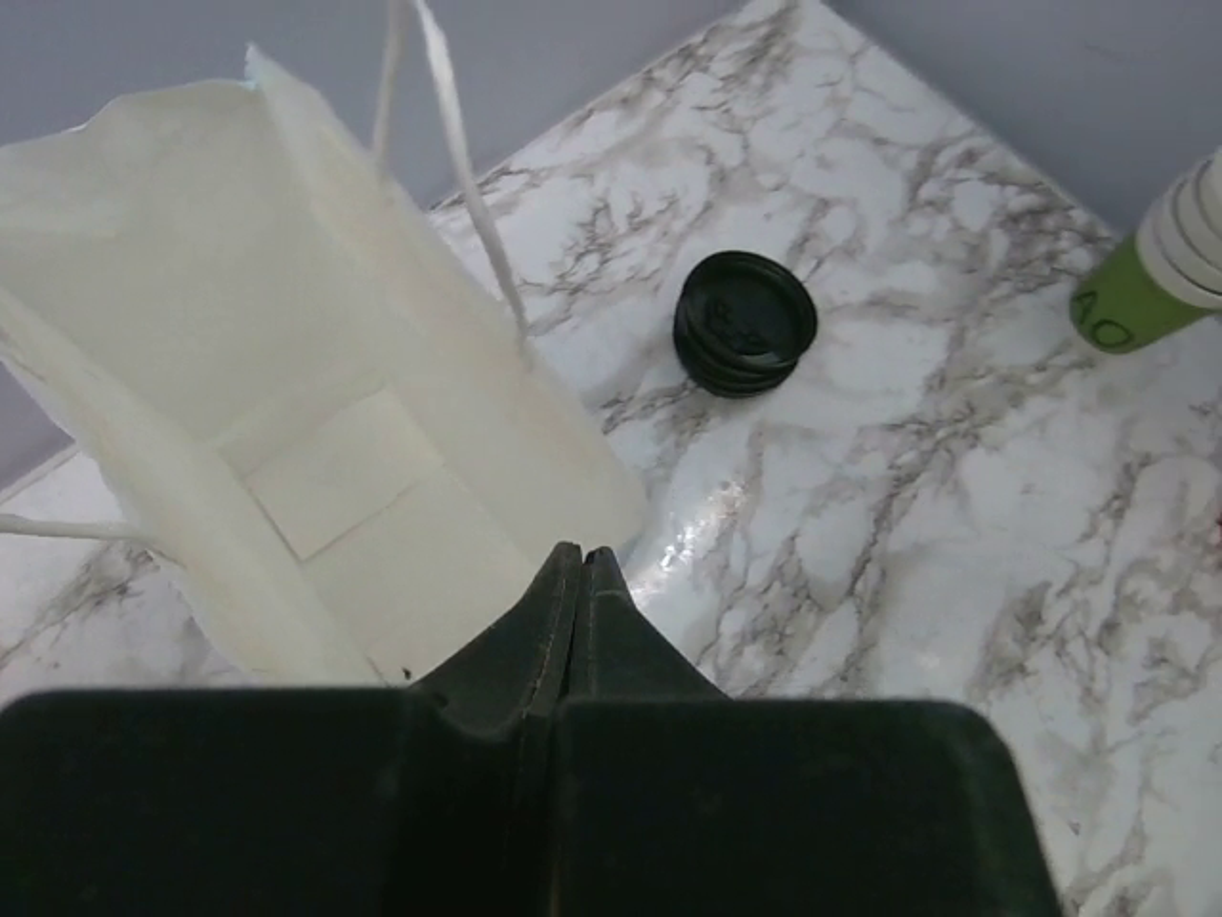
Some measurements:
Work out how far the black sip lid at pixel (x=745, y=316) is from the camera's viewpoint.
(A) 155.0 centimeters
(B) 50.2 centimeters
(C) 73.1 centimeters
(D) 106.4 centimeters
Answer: B
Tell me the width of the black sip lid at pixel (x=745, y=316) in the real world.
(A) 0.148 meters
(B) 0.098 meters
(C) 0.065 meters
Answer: B
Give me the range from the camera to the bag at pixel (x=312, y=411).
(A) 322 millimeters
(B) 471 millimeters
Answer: B
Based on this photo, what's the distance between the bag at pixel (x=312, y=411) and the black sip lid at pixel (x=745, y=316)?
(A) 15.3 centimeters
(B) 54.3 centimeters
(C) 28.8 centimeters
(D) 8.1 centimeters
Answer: C
